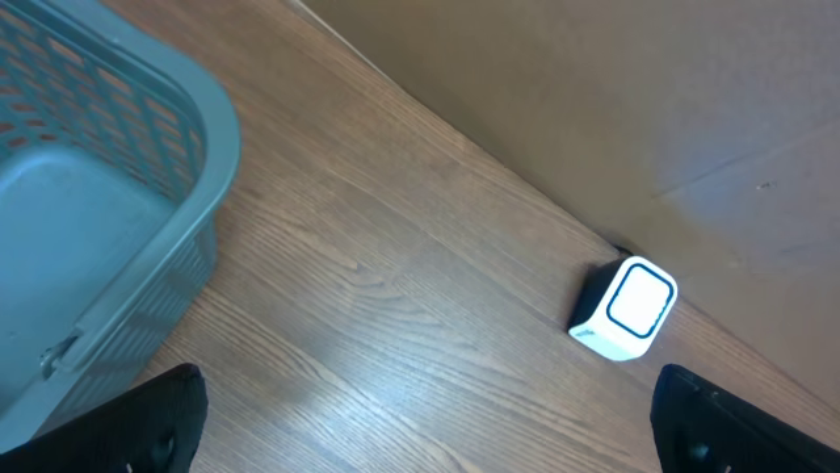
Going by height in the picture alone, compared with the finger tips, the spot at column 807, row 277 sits higher.
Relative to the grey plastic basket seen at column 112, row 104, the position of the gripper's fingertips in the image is lower.
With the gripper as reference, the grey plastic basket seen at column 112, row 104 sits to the left.
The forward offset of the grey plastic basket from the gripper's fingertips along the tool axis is 10.1 inches.
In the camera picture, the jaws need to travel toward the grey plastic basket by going up.
